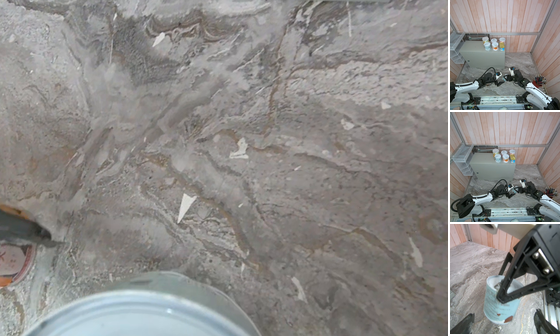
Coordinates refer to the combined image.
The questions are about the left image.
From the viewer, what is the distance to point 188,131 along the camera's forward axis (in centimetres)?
28.0

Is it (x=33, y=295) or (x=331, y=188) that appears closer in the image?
(x=331, y=188)

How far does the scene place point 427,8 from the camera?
0.786ft

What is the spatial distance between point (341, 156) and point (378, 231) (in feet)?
0.133

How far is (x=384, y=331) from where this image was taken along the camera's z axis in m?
0.206

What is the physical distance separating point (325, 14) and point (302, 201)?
0.110m

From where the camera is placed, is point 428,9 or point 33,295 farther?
point 33,295

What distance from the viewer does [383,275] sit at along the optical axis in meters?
0.212

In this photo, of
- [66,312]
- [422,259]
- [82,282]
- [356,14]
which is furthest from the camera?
[82,282]

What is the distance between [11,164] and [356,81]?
0.302 metres

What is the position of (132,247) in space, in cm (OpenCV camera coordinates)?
(-6.6, 5.2, 27.3)

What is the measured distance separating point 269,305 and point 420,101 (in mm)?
124

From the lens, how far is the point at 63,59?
362 millimetres

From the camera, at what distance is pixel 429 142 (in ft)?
0.725

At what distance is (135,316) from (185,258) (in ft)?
0.577

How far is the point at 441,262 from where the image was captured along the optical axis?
20.5cm

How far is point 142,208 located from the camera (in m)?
0.278

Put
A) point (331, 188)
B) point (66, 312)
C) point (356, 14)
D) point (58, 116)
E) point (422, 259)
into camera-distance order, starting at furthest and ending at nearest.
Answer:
point (58, 116) → point (356, 14) → point (331, 188) → point (422, 259) → point (66, 312)

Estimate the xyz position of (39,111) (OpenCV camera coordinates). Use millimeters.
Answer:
(-179, -51, 356)

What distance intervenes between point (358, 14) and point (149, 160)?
154 millimetres

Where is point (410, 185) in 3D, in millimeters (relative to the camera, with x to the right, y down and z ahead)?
(85, 8, 219)

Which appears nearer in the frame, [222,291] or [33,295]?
[222,291]

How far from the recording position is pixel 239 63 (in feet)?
0.912
